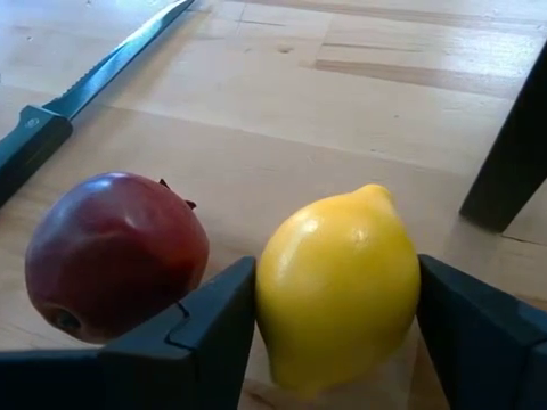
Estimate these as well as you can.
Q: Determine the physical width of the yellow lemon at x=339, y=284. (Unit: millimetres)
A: 41 millimeters
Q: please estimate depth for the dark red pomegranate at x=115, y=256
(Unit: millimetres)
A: 91 millimeters
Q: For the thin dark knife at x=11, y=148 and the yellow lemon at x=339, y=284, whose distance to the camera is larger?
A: the thin dark knife
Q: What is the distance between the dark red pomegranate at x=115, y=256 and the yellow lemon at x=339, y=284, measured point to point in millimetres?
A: 56 millimeters
